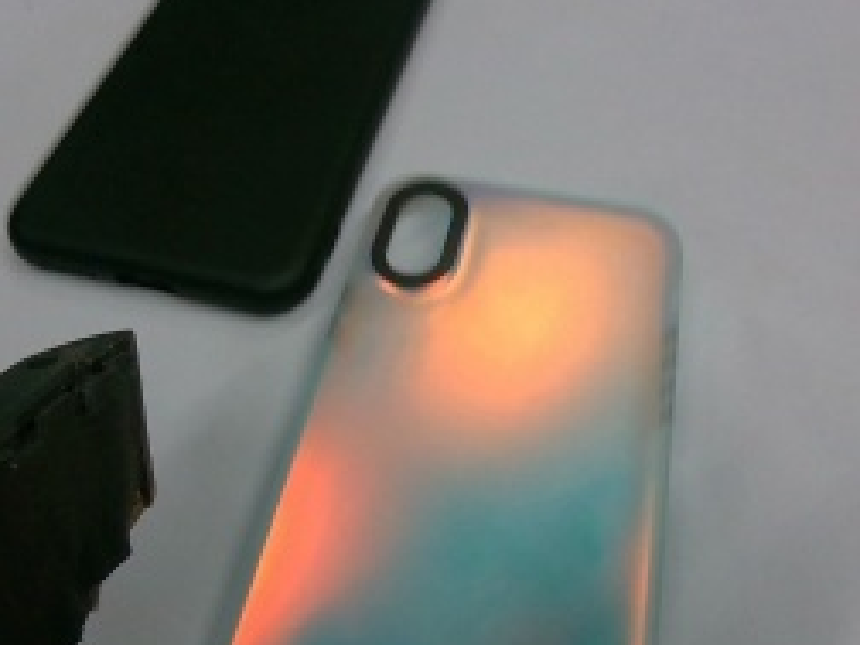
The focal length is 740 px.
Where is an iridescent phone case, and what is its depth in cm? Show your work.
Location: (472, 489)
Endpoints: (295, 457), (664, 502)
Span in the image = √((664 - 295)² + (502 - 457)²) = 372 px
Real span ≈ 7.6 cm
Distance = focal length · real span / span in the image = 740 · 7.6 / 372 = 15.1 cm
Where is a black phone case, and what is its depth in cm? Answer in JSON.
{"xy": [233, 114], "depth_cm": 19.3}
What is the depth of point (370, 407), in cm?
15.9
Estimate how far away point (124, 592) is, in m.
0.14
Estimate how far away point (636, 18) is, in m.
0.23
